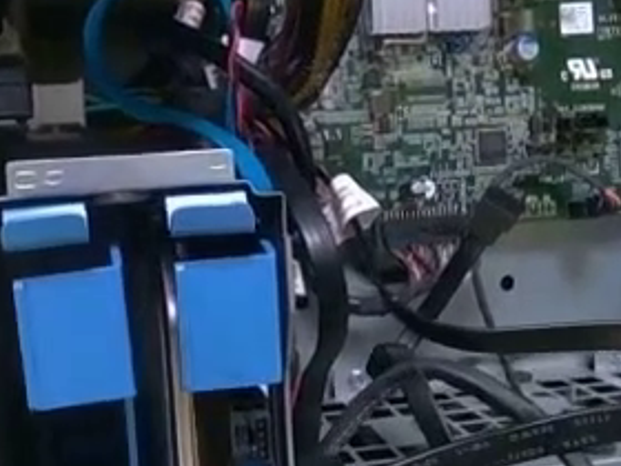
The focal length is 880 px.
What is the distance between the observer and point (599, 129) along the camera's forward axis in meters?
0.34

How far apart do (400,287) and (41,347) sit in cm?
17.6

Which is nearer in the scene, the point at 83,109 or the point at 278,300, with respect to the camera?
the point at 278,300

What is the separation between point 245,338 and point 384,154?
0.16m

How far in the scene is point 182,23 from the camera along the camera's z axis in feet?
0.76

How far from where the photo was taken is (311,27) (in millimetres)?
242

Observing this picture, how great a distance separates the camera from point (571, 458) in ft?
0.85

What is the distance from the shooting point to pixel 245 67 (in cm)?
22.7

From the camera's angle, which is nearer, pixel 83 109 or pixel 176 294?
pixel 176 294

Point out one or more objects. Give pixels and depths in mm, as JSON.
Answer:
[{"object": "disk", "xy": [218, 322], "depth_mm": 172}]

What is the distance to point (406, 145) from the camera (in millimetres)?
322

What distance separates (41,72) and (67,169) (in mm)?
68

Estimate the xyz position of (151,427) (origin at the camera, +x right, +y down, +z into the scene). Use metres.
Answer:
(-0.035, 0.043, 0.192)

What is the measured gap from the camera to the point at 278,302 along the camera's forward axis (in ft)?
0.58

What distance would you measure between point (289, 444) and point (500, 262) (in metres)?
0.18

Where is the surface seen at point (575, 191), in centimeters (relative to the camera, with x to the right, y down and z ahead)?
(9.8, -1.6, 34.0)

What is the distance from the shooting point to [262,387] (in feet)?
0.59
